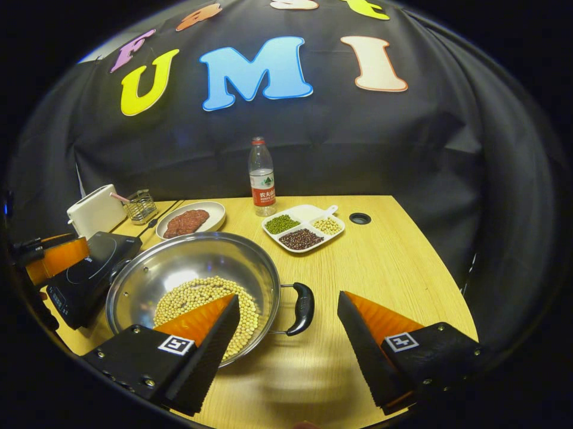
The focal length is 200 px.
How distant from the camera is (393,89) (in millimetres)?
375

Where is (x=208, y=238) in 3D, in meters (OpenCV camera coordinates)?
(-0.137, 0.047, 0.315)

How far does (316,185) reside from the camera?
22.87 inches

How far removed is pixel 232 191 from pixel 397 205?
53.3 cm

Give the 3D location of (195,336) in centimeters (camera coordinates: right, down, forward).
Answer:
(-5.1, 7.7, 7.7)

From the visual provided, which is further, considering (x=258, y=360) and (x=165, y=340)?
(x=258, y=360)

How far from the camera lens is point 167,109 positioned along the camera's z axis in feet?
1.618

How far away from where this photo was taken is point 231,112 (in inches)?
19.76

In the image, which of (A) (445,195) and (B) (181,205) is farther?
(B) (181,205)

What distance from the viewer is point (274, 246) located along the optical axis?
39.1 centimetres

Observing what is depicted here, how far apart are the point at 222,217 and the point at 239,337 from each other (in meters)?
0.345

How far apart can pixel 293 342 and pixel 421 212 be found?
0.593 metres

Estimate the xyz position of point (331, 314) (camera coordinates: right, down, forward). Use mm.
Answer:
(64, 159, 228)

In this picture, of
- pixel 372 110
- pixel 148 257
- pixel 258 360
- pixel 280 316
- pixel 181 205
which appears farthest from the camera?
pixel 181 205

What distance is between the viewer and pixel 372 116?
17.34 inches

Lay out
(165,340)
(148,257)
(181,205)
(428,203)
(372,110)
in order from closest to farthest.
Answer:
(165,340), (148,257), (372,110), (428,203), (181,205)

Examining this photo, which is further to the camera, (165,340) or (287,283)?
(287,283)

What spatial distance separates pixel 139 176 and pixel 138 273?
2.055 ft

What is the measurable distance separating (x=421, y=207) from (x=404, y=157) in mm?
200

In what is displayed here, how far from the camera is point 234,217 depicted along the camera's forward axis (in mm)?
521

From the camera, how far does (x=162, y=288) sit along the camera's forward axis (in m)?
0.254

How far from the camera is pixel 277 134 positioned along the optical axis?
52.3 centimetres

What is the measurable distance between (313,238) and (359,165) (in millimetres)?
310
